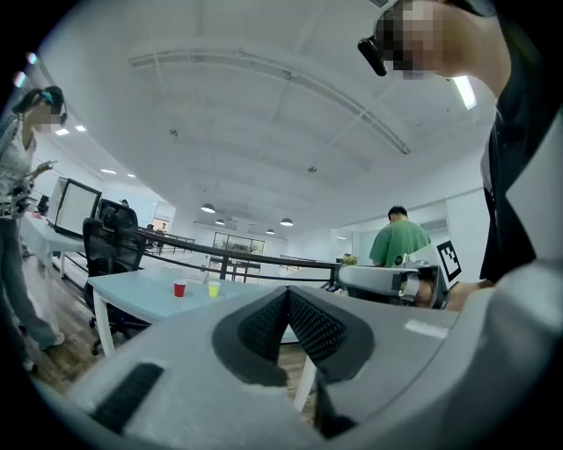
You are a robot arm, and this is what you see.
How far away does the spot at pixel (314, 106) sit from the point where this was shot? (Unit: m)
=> 1.976
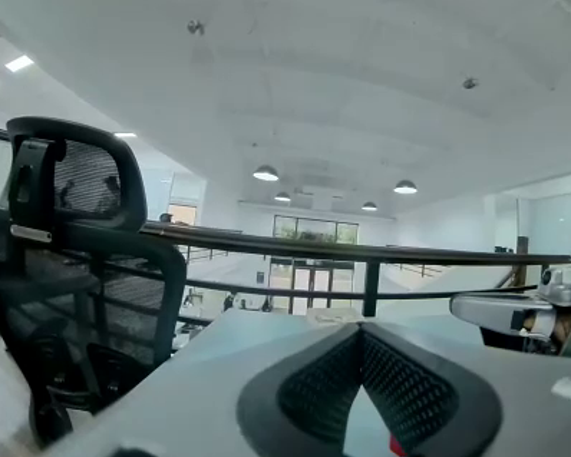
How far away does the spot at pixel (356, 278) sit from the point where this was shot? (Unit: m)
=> 7.790
